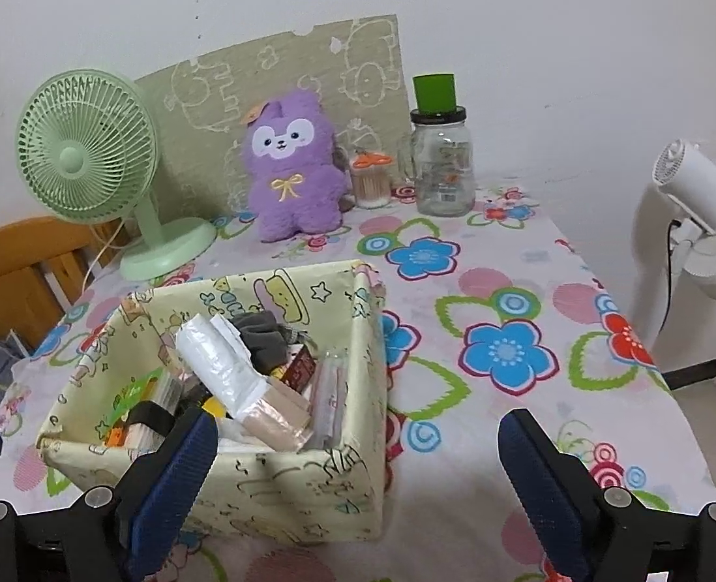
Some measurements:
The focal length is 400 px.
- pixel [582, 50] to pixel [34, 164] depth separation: 11cm.
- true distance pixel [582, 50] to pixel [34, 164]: 83cm.
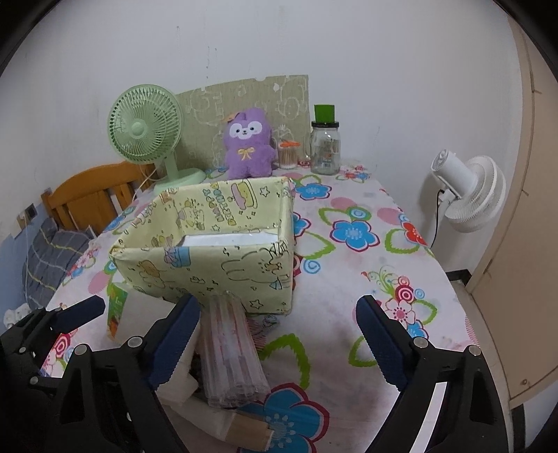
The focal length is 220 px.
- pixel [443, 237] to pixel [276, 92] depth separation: 29cm.
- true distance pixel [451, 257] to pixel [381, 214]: 94cm.
